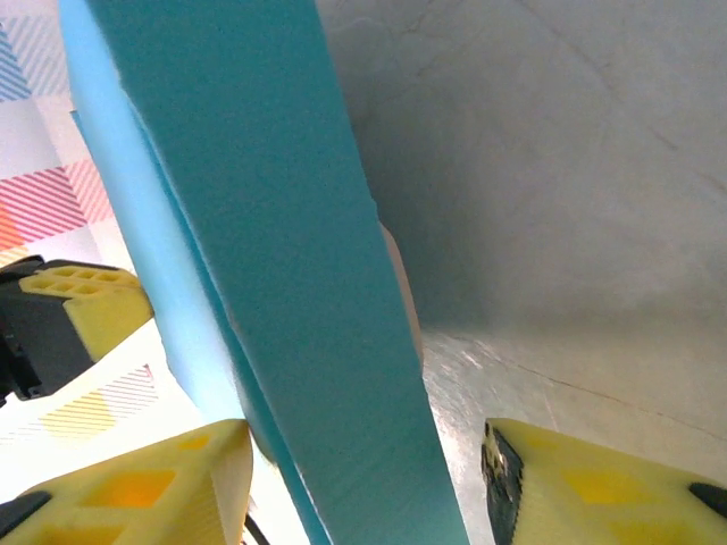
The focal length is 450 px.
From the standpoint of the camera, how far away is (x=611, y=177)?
6.9cm

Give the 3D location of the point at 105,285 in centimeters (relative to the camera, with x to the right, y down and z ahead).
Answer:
(-13.2, 0.6, 23.1)

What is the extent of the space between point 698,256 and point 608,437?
43mm

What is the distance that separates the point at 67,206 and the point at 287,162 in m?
0.683

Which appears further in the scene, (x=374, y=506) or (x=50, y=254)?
(x=50, y=254)

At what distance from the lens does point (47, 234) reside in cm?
61.0

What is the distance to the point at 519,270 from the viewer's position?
0.089 meters

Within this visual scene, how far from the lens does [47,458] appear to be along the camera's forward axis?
2.301 ft

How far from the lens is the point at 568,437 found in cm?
7.9

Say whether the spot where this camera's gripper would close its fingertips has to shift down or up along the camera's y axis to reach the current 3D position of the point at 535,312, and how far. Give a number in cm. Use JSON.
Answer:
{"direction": "up", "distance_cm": 2.7}

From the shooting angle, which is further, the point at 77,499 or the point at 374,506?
the point at 374,506

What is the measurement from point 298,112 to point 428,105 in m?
0.037

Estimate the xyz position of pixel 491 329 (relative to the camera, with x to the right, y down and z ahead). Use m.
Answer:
(0.030, 0.013, 0.102)

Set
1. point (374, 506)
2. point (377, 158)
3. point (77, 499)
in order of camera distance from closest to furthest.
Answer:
point (77, 499)
point (374, 506)
point (377, 158)

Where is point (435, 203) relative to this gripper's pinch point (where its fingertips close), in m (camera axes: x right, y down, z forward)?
(0.016, -0.051, 0.007)

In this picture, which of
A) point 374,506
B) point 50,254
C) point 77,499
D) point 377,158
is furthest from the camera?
point 50,254

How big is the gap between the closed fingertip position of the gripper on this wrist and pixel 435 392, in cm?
4.1

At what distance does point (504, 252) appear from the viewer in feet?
0.296

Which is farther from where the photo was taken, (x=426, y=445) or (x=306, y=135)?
(x=426, y=445)

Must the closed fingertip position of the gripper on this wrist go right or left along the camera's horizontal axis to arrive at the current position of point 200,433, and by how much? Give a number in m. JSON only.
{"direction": "left", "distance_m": 0.031}

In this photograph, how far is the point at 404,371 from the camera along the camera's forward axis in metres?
0.080

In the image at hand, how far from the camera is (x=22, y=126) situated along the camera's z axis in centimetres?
55.9

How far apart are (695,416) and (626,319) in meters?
0.019

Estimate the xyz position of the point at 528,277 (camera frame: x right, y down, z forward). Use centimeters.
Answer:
(3.4, 0.1, 8.8)

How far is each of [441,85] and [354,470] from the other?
0.074 meters

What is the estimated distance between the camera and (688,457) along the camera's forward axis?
0.077m
